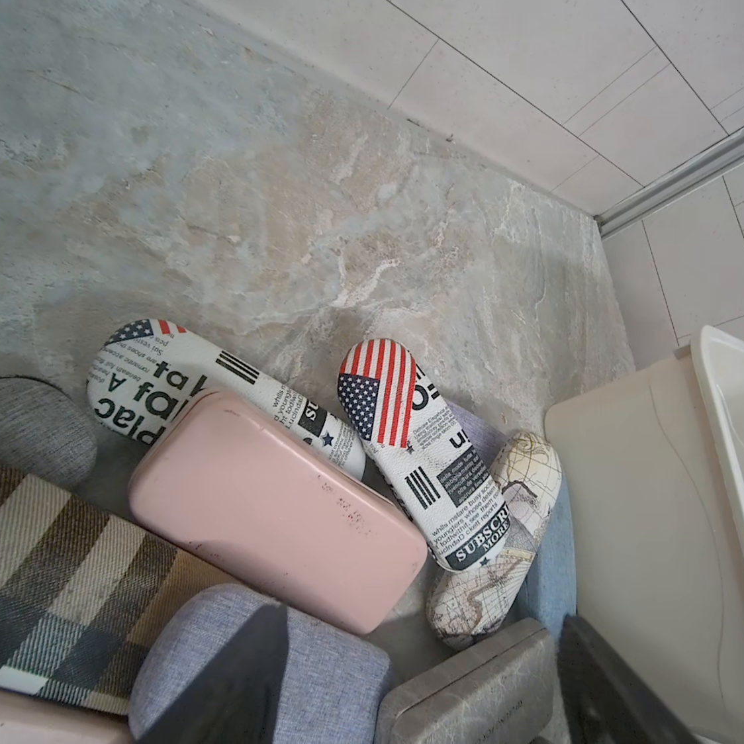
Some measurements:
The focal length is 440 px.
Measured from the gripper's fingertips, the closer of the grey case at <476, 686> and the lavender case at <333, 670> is the lavender case.
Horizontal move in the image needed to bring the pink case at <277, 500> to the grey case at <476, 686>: right.
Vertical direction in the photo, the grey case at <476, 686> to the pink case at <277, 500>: up.
